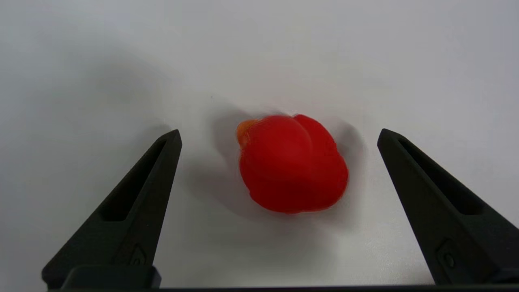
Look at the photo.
Teleop here, how wide is the duck so I can set the jaws (millimeters)? Tell me briefly.
The estimated width of the duck is 46 mm.
